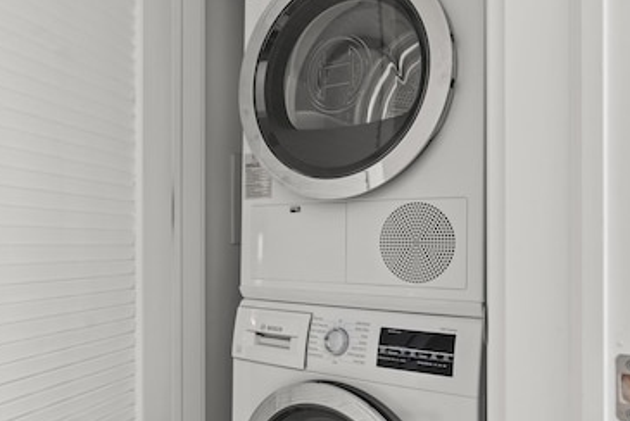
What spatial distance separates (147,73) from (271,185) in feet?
1.23

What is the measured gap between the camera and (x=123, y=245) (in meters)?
1.28

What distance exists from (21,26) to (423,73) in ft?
2.45

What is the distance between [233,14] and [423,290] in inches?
42.6

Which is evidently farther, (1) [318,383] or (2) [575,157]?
(1) [318,383]

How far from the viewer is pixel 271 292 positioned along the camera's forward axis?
55.1 inches

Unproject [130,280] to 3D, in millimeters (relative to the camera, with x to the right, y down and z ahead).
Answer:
(-410, 161, 1298)

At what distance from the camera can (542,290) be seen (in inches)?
30.7

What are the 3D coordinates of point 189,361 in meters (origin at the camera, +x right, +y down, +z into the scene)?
(-0.31, 0.38, 1.43)

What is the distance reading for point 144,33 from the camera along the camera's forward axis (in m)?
1.35

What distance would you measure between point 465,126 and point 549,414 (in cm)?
58

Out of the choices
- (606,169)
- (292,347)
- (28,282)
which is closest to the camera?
(606,169)

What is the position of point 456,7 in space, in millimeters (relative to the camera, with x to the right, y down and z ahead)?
(284, -399, 1148)

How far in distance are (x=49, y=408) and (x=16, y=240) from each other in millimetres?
326

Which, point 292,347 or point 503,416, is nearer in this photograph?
point 503,416

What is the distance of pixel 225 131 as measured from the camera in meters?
1.69

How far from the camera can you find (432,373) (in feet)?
3.57

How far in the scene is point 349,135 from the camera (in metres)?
1.28

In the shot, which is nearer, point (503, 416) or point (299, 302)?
point (503, 416)

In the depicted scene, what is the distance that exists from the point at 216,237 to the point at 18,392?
27.4 inches

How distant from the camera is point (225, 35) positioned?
173 centimetres

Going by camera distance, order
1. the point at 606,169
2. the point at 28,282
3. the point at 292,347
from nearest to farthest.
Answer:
1. the point at 606,169
2. the point at 28,282
3. the point at 292,347

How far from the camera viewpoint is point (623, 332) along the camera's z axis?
67 centimetres
